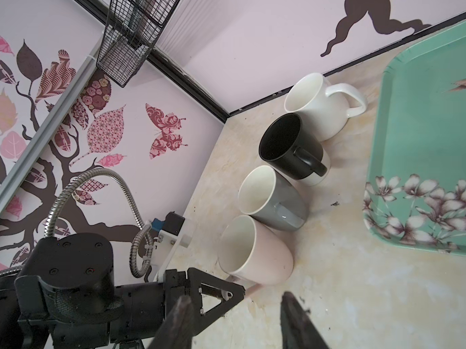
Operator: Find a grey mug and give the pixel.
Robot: (274,197)
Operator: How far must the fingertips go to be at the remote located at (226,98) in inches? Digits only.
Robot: no remote visible
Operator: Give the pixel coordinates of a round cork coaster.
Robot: not visible
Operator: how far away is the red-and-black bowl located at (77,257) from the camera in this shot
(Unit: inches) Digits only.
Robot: red-and-black bowl not visible
